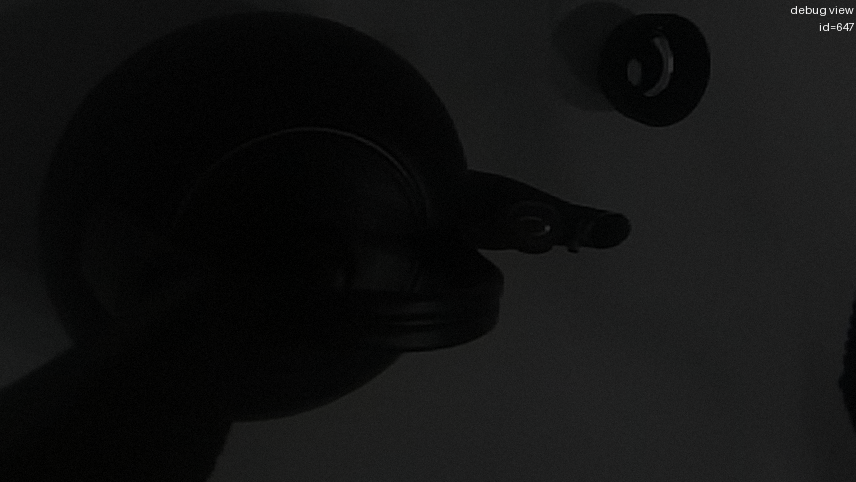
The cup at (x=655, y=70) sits 406 mm from the camera.
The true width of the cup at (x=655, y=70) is 46 mm.
